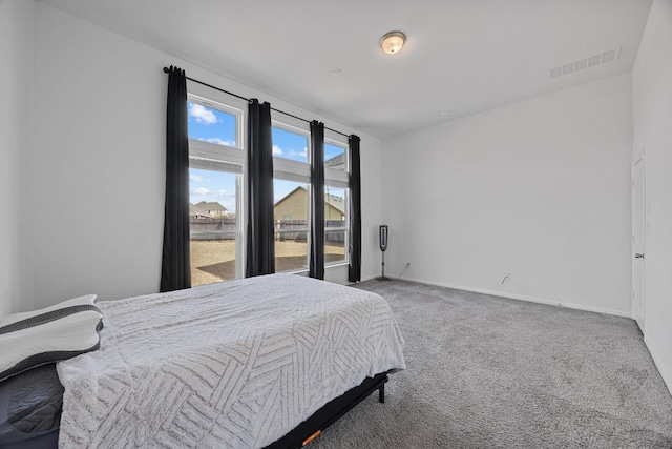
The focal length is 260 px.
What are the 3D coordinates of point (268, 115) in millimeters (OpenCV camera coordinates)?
(-954, -1538, 3701)

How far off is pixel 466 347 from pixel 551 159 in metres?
3.16

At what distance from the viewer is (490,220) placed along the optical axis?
4.47 meters

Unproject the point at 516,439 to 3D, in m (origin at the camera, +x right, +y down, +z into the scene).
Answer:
(1.03, 1.23, 1.50)

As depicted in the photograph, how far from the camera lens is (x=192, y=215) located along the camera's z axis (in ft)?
10.3

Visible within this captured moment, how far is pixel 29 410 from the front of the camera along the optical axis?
804 mm

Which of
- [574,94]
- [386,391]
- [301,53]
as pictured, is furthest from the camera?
[574,94]

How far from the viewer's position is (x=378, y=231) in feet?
19.3

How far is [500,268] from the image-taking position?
4.37m

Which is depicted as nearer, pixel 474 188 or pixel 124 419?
pixel 124 419

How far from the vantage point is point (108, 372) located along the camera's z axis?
3.06 feet

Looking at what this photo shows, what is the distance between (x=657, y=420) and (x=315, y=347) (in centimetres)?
218

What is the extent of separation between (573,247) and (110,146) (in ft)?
19.0

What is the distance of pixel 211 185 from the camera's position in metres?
3.39

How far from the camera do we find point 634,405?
5.76 ft

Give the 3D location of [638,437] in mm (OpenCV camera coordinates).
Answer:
(1723, 1212, 1494)

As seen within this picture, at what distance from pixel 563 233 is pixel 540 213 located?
398 millimetres

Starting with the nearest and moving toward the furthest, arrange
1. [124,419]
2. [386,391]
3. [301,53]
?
1. [124,419]
2. [386,391]
3. [301,53]

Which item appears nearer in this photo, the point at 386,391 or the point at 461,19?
the point at 386,391

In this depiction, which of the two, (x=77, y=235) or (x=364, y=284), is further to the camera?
(x=364, y=284)

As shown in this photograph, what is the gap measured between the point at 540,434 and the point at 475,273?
3381 mm

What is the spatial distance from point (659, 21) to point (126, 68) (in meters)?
4.80

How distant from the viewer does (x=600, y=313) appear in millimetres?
3475
